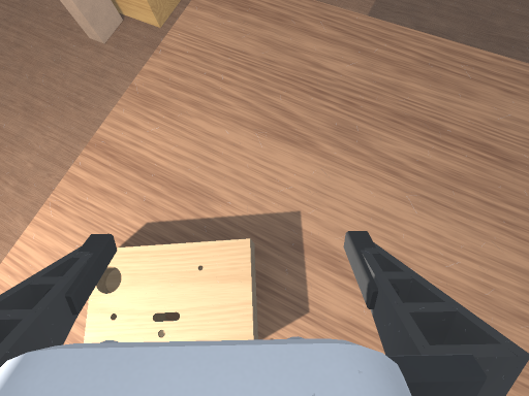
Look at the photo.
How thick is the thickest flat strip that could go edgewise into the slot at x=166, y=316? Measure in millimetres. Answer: 9 mm
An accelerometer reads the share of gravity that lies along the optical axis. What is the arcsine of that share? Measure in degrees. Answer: 71 degrees
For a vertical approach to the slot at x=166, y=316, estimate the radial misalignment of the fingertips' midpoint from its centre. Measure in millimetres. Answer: 124 mm
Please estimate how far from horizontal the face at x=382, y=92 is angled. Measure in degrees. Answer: 0 degrees
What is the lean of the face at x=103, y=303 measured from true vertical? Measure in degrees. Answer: 90 degrees
